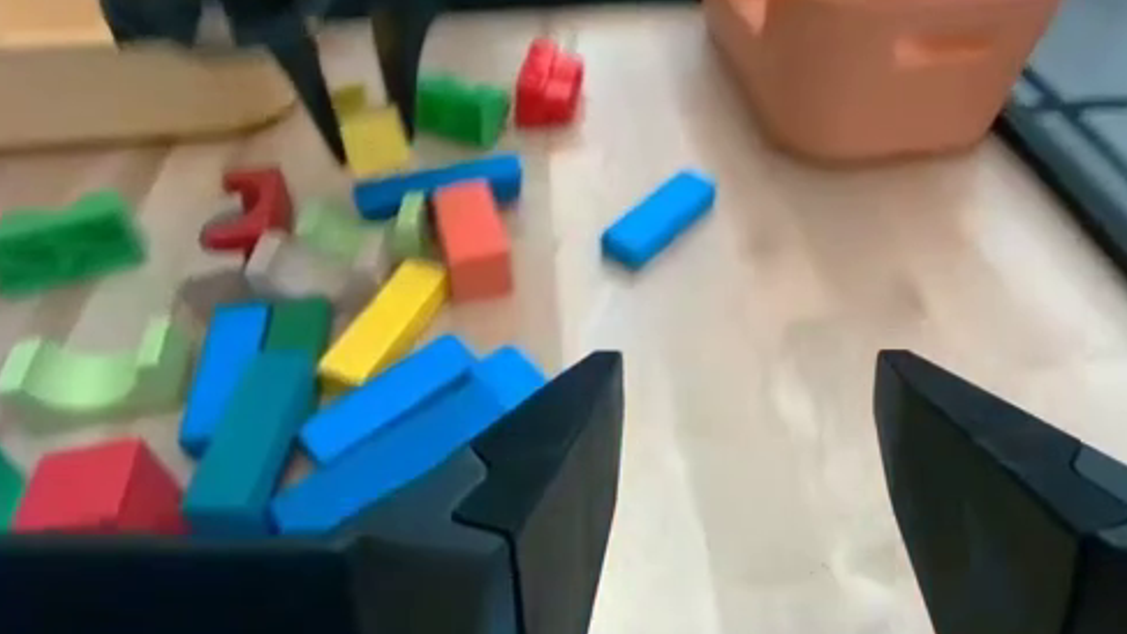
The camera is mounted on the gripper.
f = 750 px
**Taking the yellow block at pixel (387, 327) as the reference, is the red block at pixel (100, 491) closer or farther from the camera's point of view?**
closer

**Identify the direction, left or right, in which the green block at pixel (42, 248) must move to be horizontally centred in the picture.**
right

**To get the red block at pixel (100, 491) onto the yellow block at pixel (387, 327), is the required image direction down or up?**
up

